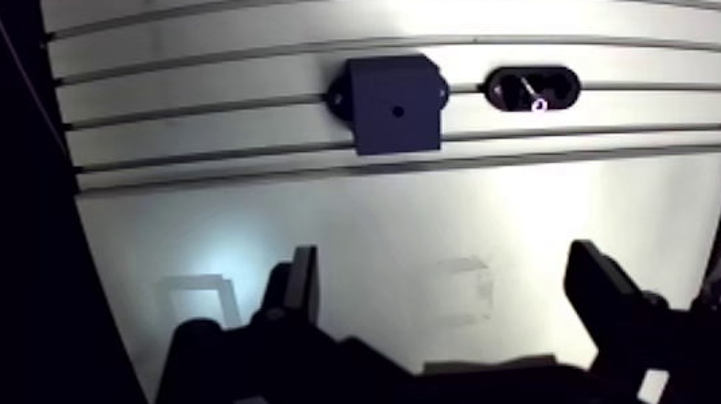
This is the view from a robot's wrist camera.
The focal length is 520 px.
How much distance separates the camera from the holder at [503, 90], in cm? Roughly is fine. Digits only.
49

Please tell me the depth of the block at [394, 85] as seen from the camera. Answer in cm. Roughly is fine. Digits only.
42

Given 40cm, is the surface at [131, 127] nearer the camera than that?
nope

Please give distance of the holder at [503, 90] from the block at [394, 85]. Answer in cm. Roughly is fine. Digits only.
13

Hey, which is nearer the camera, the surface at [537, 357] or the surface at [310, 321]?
surface at [310, 321]

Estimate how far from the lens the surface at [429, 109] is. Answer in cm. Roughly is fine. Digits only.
43

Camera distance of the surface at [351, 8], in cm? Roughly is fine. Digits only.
46

